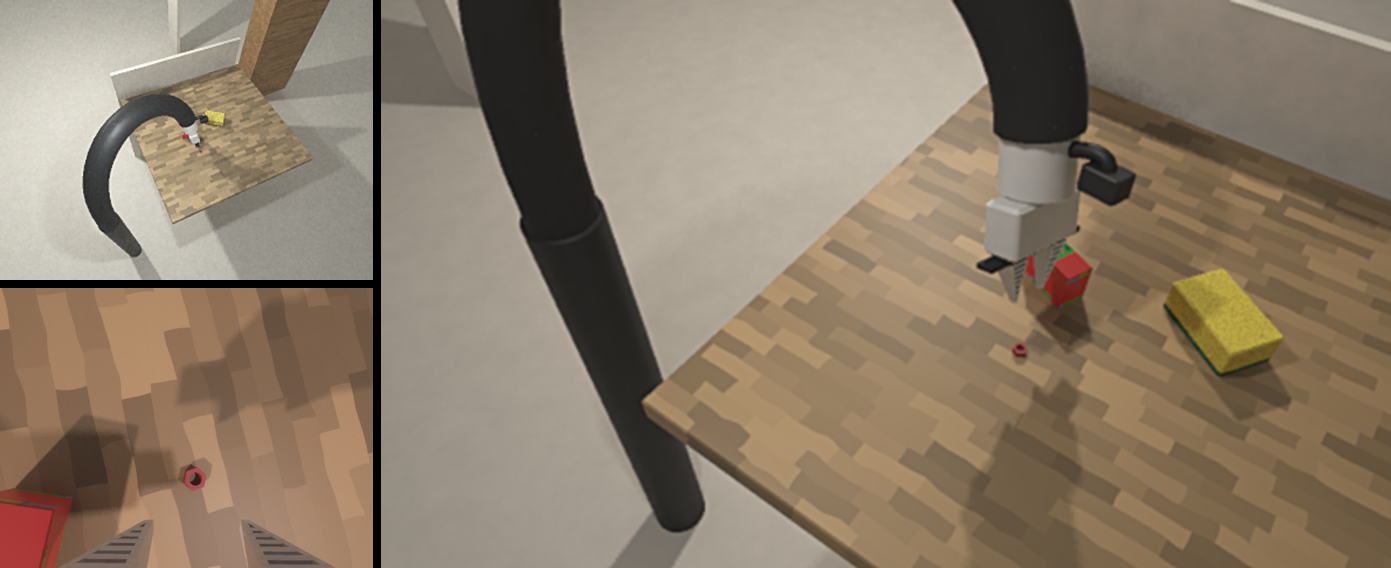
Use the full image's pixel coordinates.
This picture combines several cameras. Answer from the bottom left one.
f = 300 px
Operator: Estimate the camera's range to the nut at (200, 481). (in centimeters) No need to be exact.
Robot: roughly 19 cm
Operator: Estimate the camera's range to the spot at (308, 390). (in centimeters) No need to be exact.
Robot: roughly 22 cm
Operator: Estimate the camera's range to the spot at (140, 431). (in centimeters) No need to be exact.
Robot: roughly 19 cm
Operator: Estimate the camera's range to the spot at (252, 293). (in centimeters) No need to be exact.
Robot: roughly 22 cm
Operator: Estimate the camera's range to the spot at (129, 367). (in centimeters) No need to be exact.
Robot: roughly 19 cm
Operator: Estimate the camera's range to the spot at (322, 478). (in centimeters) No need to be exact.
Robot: roughly 21 cm
